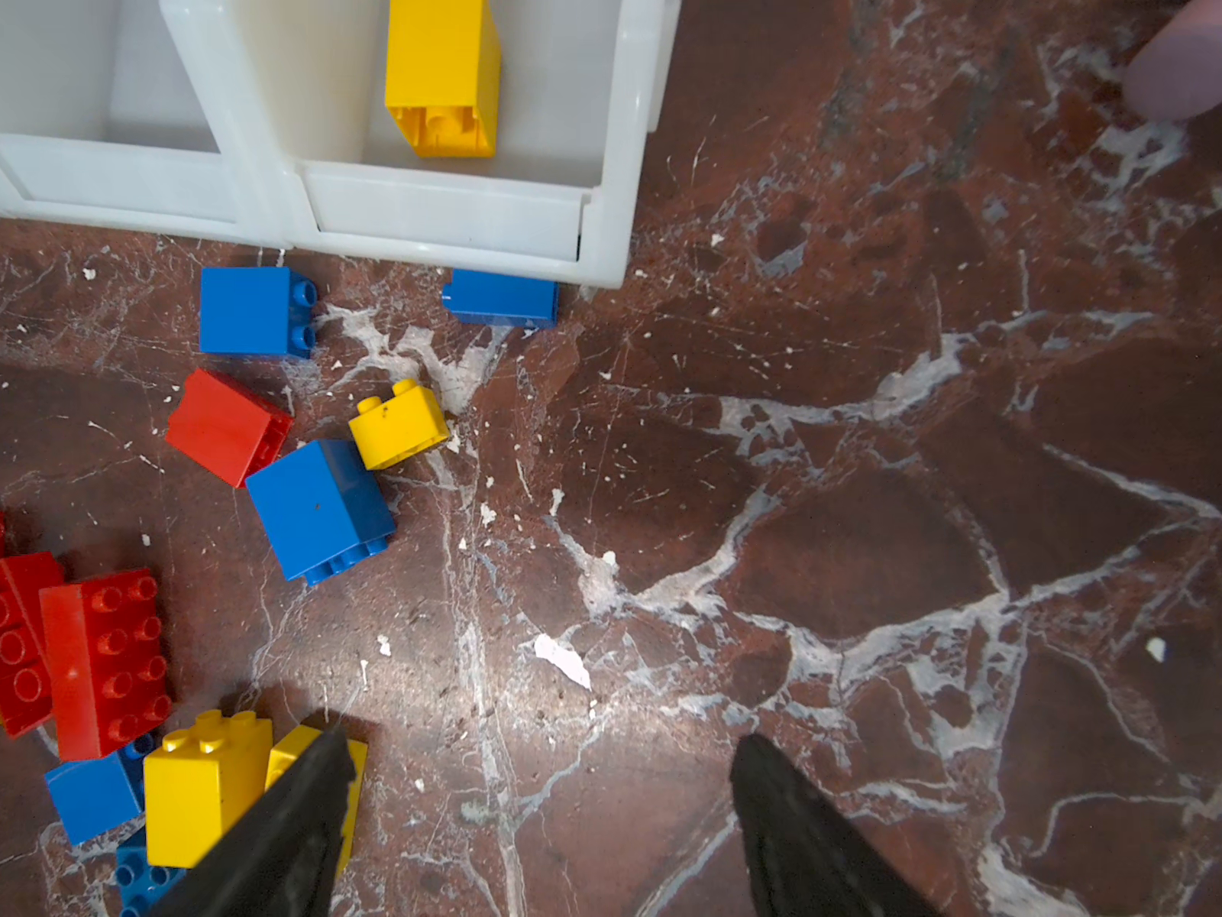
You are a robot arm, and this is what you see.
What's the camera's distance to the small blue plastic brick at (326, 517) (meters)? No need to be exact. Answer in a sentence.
The small blue plastic brick at (326, 517) lies at roughly 0.18 metres from the camera.
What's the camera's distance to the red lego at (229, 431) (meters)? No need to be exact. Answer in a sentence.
The red lego at (229, 431) lies at roughly 0.21 metres from the camera.
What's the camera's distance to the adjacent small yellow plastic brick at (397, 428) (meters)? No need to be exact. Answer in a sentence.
The adjacent small yellow plastic brick at (397, 428) lies at roughly 0.20 metres from the camera.
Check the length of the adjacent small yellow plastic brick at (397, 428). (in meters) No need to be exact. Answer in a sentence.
Measured along its longest side, the adjacent small yellow plastic brick at (397, 428) is about 0.03 metres.
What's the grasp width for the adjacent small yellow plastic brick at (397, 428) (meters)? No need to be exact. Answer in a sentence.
The true width of the adjacent small yellow plastic brick at (397, 428) is 0.02 metres.
